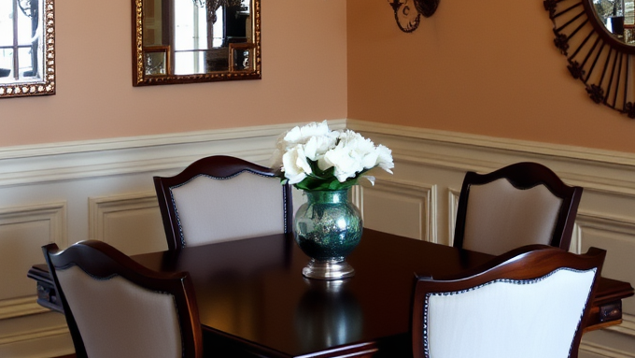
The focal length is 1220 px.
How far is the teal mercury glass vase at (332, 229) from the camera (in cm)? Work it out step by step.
Opposite edges: (328, 189), (328, 280)
Physical size ≈ 24.3 cm
Apparent size = 280 − 189 = 91 px
Distance from the camera = focal length × physical size ÷ apparent size = 1220 × 24.3 ÷ 91 = 325.8 cm
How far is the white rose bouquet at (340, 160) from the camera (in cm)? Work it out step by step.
Opposite edges: (273, 165), (393, 162)
Physical size ≈ 31.2 cm
Apparent size = √((393 − 273)² + (165 − 162)²) = 120 px
Distance from the camera = focal length × physical size ÷ apparent size = 1220 × 31.2 ÷ 120 = 317.2 cm
